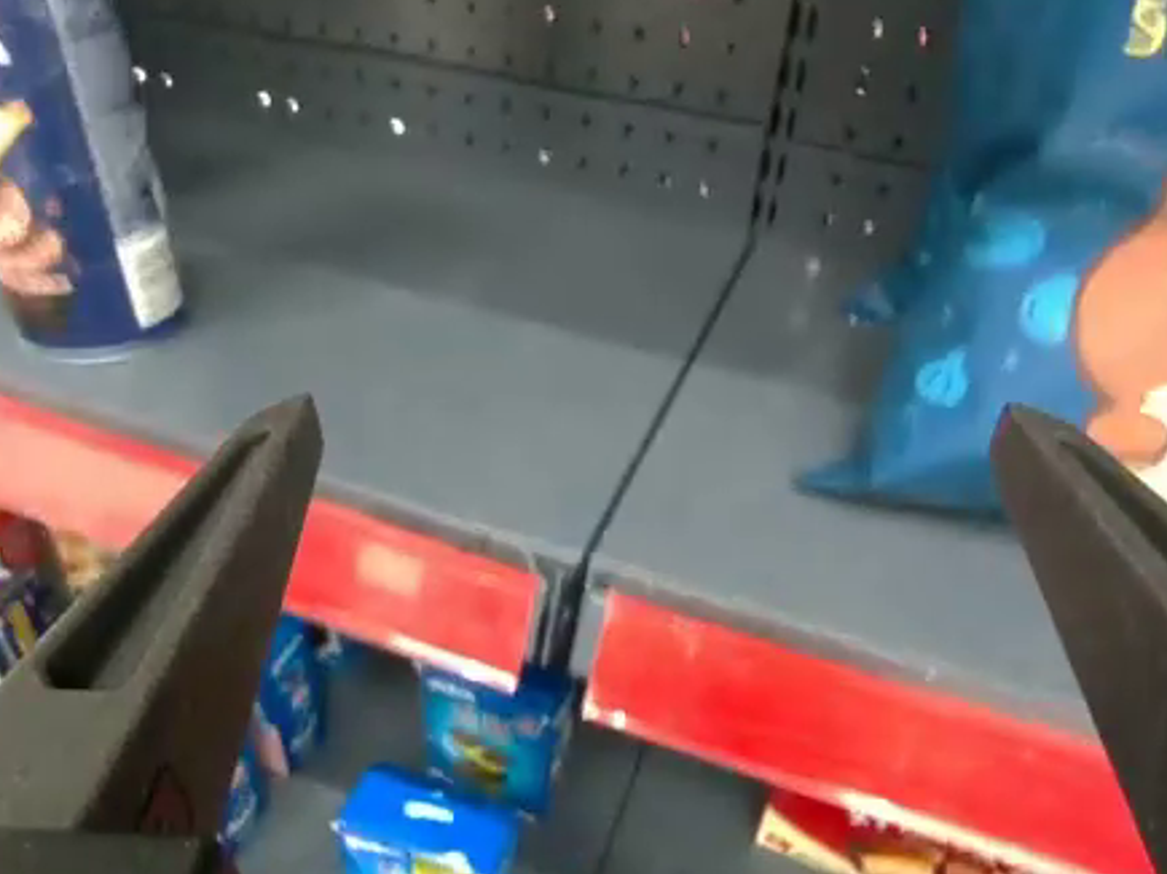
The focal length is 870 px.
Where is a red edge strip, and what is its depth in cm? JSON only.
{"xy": [857, 738], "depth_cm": 26.4}
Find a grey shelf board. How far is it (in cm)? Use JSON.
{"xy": [892, 591], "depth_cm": 28.5}
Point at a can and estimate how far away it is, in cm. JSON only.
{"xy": [9, 36], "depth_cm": 26.9}
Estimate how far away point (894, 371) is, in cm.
31.0
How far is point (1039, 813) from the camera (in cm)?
25.2
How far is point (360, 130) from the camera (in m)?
0.543
